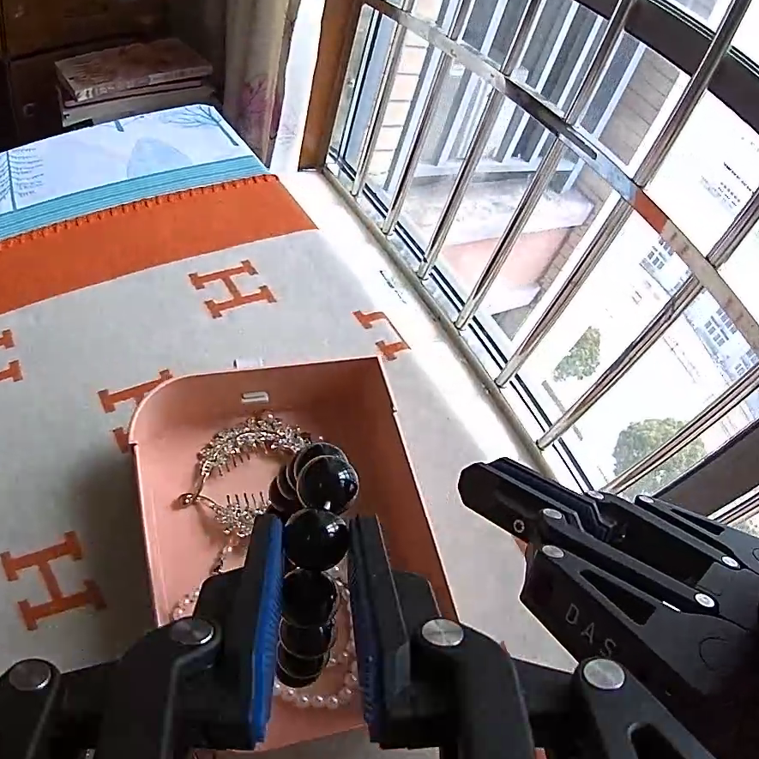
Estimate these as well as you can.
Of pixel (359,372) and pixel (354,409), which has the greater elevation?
pixel (359,372)
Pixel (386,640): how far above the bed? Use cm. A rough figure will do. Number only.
18
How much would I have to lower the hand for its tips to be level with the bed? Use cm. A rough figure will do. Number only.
14
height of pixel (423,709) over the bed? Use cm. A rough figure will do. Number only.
19
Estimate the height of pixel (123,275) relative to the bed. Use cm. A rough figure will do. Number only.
0
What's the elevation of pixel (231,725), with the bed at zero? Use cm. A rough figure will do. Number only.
19
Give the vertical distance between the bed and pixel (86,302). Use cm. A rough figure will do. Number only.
0
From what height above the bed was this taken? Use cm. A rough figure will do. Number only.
27
